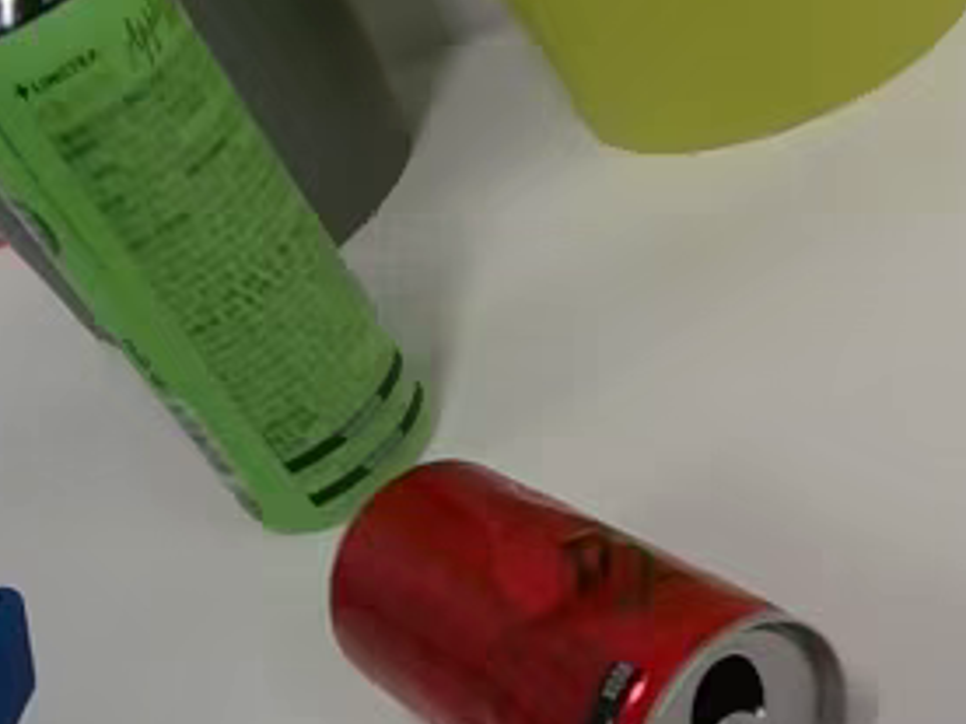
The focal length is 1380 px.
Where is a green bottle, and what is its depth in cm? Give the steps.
Location: (78, 85)
Endpoints: (39, 237), (236, 97)
Apparent size = sqrt((236 - 39)**2 + (237 - 97)**2) = 242 px
Physical size ~ 6.0 cm
Distance = focal length * physical size / apparent size = 1380 * 6.0 / 242 = 34.2 cm
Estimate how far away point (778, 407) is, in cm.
34.5
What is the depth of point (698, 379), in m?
0.369
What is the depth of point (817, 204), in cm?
41.1
